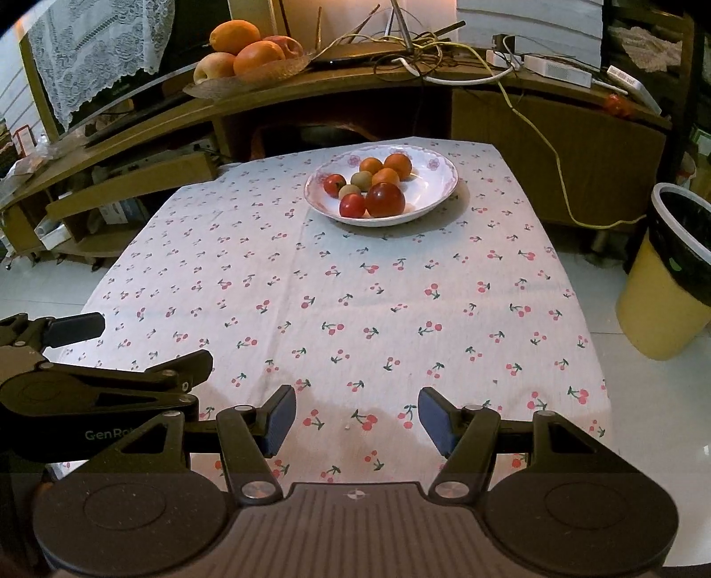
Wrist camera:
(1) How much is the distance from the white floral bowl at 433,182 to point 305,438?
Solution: 12.4 inches
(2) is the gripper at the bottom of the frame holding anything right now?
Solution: No, its jaws are open and empty.
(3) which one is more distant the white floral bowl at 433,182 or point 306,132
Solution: point 306,132
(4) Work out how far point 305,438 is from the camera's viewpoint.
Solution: 8.3 inches
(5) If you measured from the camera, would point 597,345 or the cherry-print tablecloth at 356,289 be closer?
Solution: the cherry-print tablecloth at 356,289
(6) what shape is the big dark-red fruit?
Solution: Round, like a ball
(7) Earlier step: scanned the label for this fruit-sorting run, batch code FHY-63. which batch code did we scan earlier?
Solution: FHY-63
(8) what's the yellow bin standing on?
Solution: The yellow bin is standing on the tiled floor.
